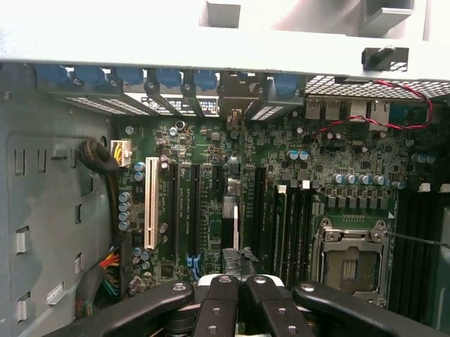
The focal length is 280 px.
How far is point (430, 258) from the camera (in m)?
0.277
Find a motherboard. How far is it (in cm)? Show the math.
Location: (294, 189)
Edge pixels: (120, 194), (398, 204)
Size in pixels = √((398 − 120)² + (204 − 194)²) = 278 px
Physical size ≈ 27.2 cm
Distance from the camera = focal length × physical size ÷ size in pixels = 280 × 27.2 ÷ 278 = 27.4 cm
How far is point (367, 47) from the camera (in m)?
0.113
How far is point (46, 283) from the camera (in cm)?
17.4
